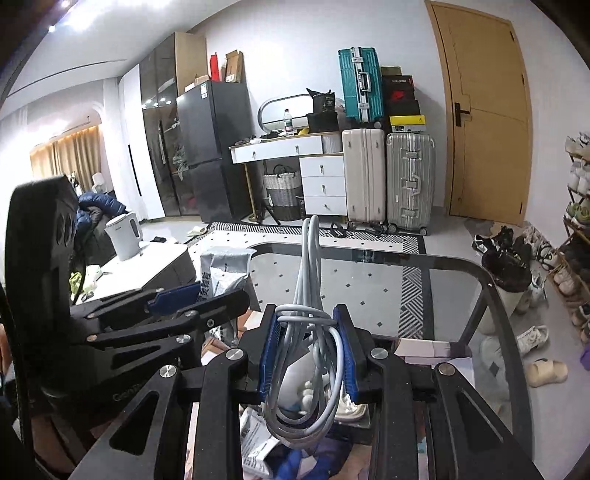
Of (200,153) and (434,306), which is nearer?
(434,306)

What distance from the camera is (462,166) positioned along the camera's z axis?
4.972 ft

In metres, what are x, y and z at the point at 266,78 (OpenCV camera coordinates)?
(-0.388, -1.734, 1.699)

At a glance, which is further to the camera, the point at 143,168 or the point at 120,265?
the point at 143,168

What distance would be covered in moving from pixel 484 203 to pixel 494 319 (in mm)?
1910

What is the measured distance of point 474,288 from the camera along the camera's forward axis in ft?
1.41

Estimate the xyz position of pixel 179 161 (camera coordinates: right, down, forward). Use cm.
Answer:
(-139.8, -104.1, 206.6)

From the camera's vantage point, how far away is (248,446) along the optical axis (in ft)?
0.61

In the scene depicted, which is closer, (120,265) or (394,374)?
(394,374)

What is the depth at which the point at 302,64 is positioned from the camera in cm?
152.6

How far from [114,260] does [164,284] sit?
0.53 m

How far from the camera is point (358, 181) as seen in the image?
4.994ft

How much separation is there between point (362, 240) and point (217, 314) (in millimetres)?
1501

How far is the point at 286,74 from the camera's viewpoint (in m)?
1.63

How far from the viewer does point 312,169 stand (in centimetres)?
161.8

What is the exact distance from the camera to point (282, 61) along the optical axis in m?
1.55

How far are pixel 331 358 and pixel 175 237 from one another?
2.38m
